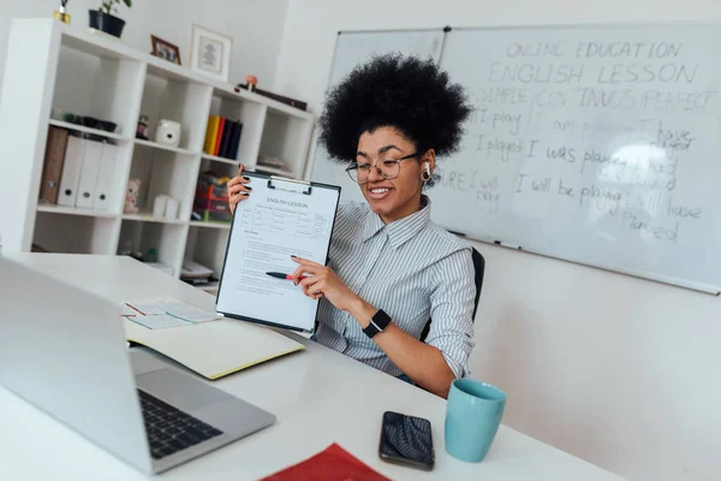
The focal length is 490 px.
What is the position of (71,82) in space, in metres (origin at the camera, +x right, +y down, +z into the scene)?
(-1.35, -0.74, 2.31)

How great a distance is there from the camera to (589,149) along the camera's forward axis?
6.86ft

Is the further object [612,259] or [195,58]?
[195,58]

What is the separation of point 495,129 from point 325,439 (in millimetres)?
1947

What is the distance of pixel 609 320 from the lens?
202 cm

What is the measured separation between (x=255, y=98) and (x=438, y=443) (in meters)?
2.38

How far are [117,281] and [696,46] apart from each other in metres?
2.16

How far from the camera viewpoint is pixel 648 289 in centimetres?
195

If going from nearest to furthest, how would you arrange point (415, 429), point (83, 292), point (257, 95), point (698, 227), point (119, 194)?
point (83, 292) < point (415, 429) < point (698, 227) < point (119, 194) < point (257, 95)

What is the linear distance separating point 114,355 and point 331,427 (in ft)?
1.16

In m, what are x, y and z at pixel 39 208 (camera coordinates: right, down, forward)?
(-1.33, -0.13, 2.05)

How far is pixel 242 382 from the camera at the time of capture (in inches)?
33.0

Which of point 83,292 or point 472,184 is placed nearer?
point 83,292

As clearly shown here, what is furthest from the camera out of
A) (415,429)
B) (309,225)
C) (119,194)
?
(119,194)

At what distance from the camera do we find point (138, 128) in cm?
238

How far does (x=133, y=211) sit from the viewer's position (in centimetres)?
247

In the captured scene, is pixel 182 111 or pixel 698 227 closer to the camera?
pixel 698 227

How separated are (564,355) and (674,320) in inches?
17.4

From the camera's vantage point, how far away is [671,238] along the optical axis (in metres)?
1.90

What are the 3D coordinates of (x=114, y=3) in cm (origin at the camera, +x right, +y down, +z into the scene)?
(-116, -112, 234)

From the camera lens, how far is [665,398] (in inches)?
74.4

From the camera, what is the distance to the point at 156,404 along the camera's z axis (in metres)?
0.69

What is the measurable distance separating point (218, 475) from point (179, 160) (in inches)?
91.4
